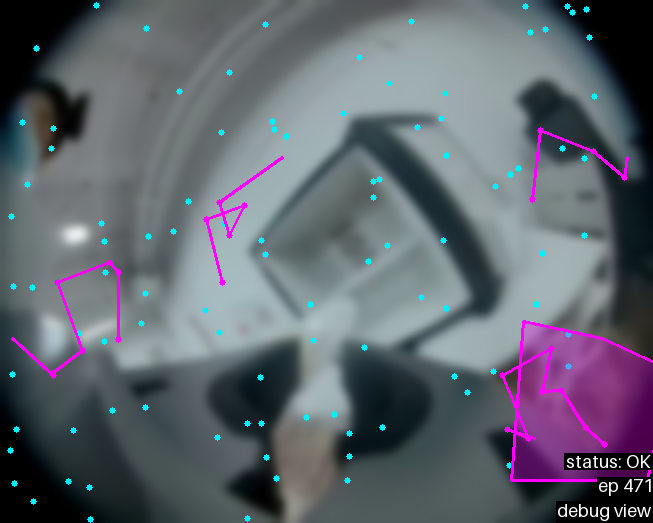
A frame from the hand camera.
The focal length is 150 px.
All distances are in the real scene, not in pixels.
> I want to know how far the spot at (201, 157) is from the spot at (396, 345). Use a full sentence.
From the spot at (201, 157) to the spot at (396, 345) it is 230.8 cm.
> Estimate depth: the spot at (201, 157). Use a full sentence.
The distance between the lens and the spot at (201, 157) is 128.3 cm.
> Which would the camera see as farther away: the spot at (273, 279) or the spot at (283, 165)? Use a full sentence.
In terms of distance to the camera, between the spot at (273, 279) and the spot at (283, 165) the larger belongs to the spot at (283, 165).
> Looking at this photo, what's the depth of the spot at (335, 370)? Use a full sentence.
The spot at (335, 370) lies at roughly 48.0 cm from the camera.
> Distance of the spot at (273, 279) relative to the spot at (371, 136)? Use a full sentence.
The spot at (273, 279) lies at a distance from the spot at (371, 136) of about 40.5 cm.
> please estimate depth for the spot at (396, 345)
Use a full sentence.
Judging by eye, the spot at (396, 345) is 33.6 cm from the camera.
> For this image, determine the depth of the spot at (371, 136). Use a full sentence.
From where the picture was taken, the spot at (371, 136) is about 22.9 cm away.
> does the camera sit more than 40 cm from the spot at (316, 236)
Yes
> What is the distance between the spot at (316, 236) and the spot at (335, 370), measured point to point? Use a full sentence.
Between the spot at (316, 236) and the spot at (335, 370), the distance is 49.0 cm.
